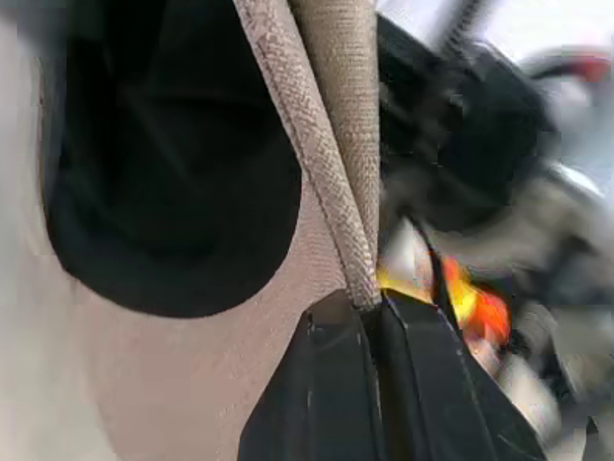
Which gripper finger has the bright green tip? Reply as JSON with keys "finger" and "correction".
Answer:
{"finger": null, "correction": "Neither finger has a green tip; both are dark, near black."}
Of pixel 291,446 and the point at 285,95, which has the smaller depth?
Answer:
pixel 291,446
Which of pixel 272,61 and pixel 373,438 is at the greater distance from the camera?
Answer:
pixel 272,61
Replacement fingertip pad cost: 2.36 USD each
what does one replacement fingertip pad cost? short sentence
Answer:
One replacement fingertip pad costs 2.36 USD.
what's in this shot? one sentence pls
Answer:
A dark two-finger gripper is pinching a fold of tan woven fabric, with a black rounded shape on the left and a blurry, cluttered background on the right.
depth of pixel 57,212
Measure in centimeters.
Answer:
19.8
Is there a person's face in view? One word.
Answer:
No
